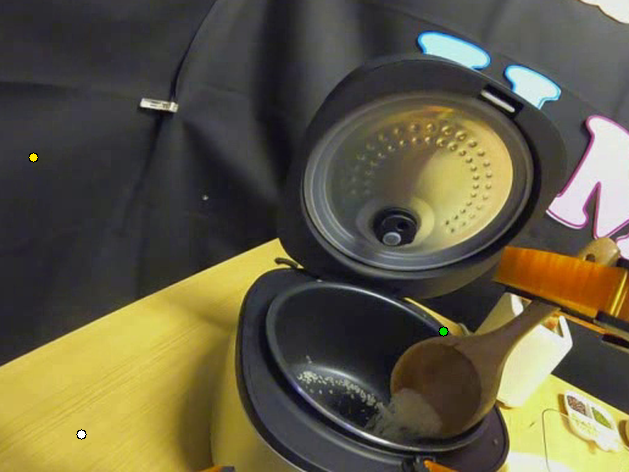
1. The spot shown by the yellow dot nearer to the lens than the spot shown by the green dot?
no
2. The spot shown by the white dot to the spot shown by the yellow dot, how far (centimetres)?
Looks like 60.4 cm.
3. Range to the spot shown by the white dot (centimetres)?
Approximately 25.1 cm.
